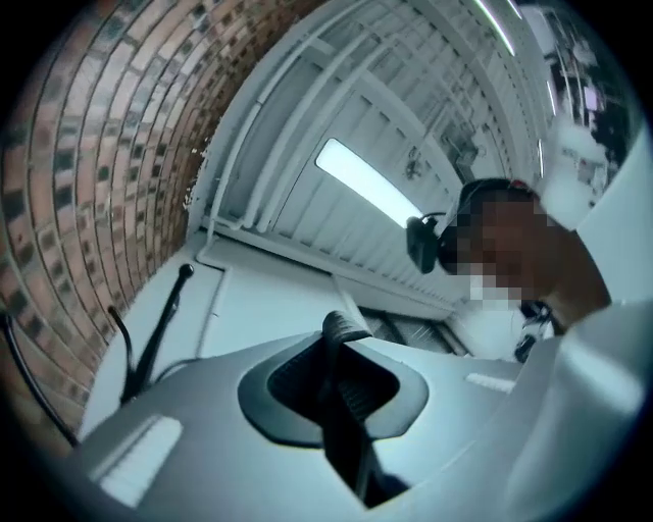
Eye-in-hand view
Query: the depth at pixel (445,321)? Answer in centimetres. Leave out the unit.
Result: 322.3
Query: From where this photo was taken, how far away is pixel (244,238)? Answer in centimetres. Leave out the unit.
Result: 119.8
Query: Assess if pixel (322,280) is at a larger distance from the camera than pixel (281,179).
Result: Yes.
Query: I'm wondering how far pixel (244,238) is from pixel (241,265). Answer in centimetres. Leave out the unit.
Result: 28.6
